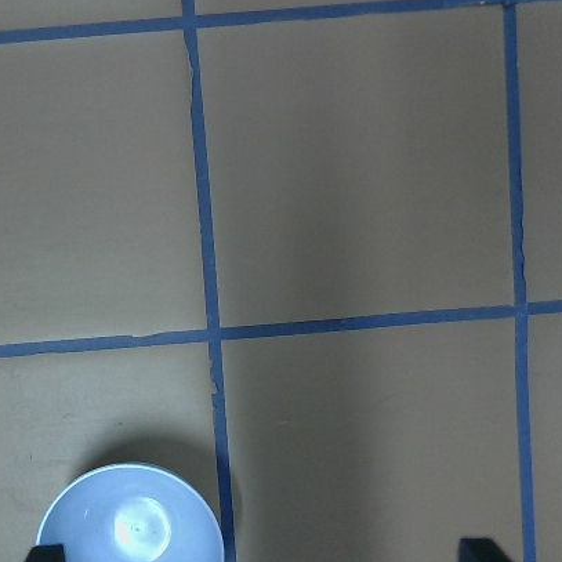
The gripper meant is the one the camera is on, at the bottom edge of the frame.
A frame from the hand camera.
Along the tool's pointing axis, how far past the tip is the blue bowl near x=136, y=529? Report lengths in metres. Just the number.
0.336
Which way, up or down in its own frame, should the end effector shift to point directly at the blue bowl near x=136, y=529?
down
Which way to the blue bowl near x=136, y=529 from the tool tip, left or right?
left
